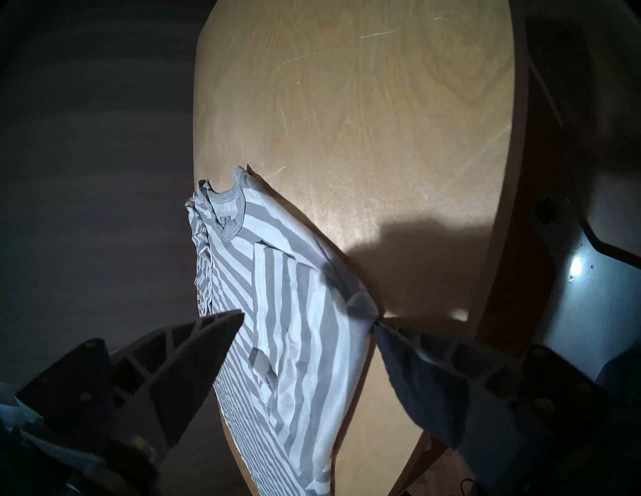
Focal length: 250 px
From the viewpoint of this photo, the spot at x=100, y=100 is 27.4 in away.
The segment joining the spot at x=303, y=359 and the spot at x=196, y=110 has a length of 20.3 in.
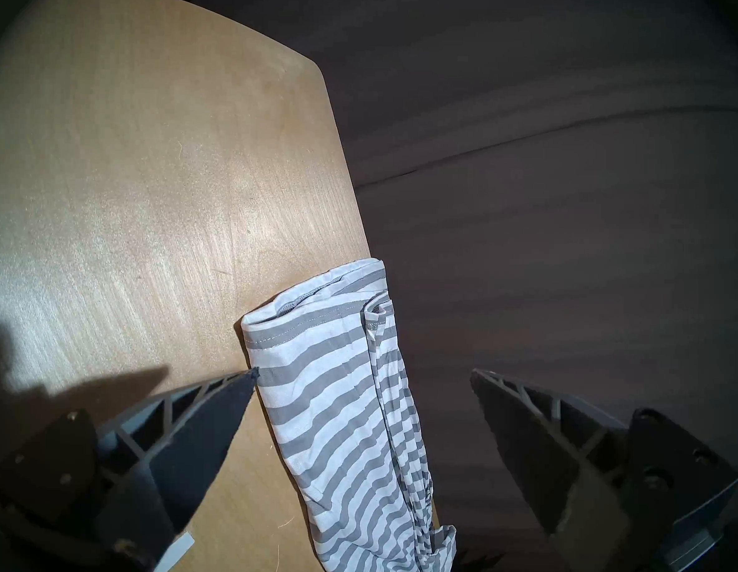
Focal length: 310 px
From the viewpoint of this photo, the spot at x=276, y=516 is 8.1 in away.
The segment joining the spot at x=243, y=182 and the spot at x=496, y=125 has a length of 29.9 in.
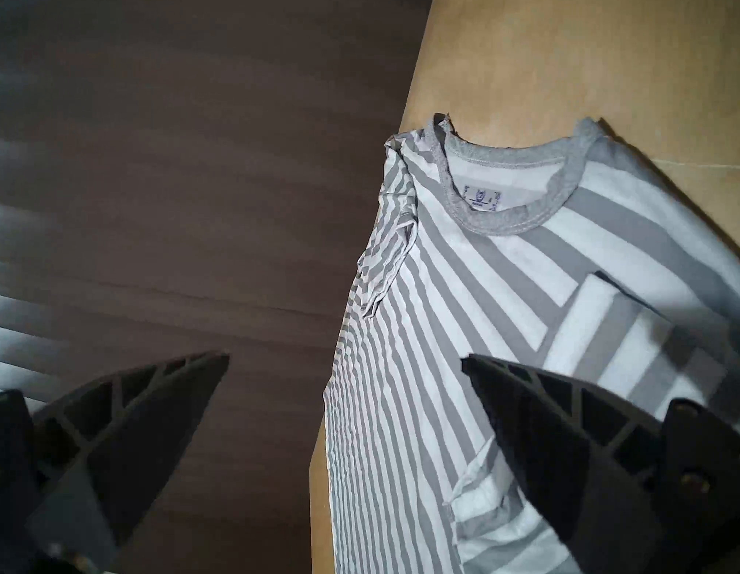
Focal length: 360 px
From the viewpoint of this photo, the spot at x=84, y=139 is 34.2 in away.
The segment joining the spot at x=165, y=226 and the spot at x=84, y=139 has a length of 13.9 in.
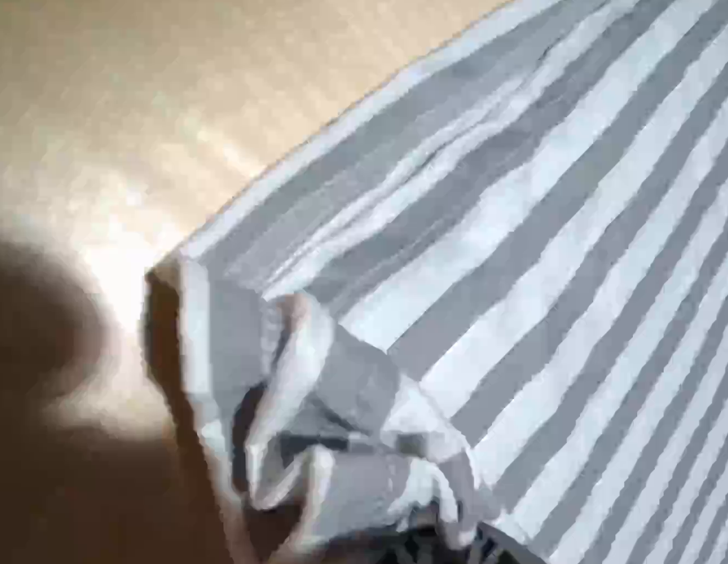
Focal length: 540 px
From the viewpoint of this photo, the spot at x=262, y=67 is 5.3 in away.
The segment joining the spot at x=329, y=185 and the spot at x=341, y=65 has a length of 1.3 in.
